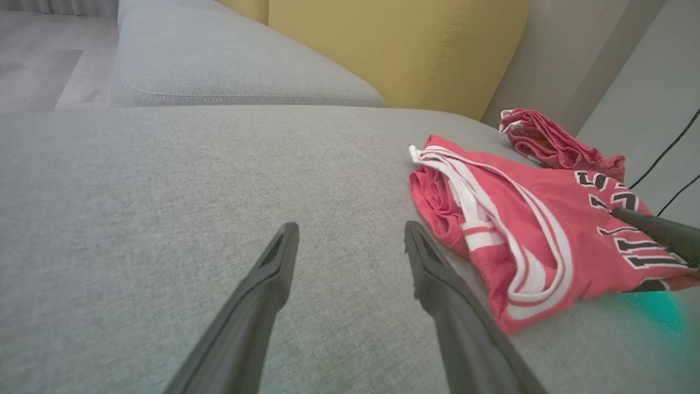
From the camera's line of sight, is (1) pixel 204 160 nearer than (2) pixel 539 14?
Yes

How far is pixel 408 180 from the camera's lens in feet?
0.768

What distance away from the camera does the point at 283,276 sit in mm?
81

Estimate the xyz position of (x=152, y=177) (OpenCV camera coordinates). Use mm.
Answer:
(-124, -20, 166)

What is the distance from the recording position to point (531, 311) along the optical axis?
0.137 meters

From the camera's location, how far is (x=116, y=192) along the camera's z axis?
150mm

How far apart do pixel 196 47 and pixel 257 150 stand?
1.646 feet

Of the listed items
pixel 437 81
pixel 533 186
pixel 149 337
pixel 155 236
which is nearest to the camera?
pixel 149 337

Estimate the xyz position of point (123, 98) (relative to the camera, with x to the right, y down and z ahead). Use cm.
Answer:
(-36.5, -17.8, 41.6)

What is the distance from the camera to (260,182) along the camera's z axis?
18.4 cm

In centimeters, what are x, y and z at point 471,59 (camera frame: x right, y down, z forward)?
(29.1, -35.6, 63.1)

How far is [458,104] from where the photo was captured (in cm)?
71.1

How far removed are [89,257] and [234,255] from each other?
6.3 cm

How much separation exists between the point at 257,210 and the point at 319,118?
0.189m

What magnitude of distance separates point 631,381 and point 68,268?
30.3 centimetres

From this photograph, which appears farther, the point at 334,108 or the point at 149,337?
the point at 334,108

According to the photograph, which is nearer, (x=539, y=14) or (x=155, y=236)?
(x=155, y=236)

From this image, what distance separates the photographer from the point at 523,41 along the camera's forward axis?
2.286ft

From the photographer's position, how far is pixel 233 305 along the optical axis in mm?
67

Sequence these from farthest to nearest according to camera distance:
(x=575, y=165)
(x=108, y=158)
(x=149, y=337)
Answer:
1. (x=575, y=165)
2. (x=108, y=158)
3. (x=149, y=337)

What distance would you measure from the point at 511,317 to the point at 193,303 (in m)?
0.152

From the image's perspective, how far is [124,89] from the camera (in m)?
0.418

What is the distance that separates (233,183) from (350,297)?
10.9 centimetres
